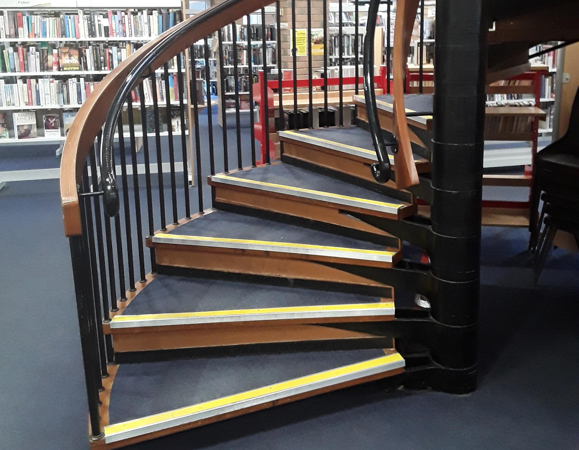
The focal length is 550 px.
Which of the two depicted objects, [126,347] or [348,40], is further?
[348,40]

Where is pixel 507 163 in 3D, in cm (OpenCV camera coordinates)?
(226, -64, 571)

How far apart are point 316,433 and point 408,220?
911mm

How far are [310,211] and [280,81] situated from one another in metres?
0.93

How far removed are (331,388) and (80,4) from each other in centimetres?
486

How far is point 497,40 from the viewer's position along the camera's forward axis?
235 cm

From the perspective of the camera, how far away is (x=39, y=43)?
19.1 feet

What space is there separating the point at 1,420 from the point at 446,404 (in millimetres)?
1711

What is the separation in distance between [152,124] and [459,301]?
4.63 metres

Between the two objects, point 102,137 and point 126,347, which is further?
point 126,347

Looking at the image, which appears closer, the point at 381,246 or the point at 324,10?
the point at 381,246

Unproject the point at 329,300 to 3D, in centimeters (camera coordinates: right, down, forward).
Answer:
(16, 30, 221)

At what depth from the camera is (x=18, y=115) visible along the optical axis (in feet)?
18.9

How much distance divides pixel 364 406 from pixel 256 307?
0.57 metres

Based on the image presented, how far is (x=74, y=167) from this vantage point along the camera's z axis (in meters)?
1.62

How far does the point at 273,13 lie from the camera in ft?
29.9

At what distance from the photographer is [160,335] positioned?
2.11m

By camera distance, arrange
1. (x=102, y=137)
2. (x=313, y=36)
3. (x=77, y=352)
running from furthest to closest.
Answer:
(x=313, y=36) → (x=77, y=352) → (x=102, y=137)

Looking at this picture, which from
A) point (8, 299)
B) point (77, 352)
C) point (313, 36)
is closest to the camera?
point (77, 352)

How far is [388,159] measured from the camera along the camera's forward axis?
1.90 metres

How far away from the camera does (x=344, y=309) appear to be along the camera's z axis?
2135 millimetres

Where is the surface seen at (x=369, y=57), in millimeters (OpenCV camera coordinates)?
(284, -598, 1968)

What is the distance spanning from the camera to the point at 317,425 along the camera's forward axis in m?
2.04
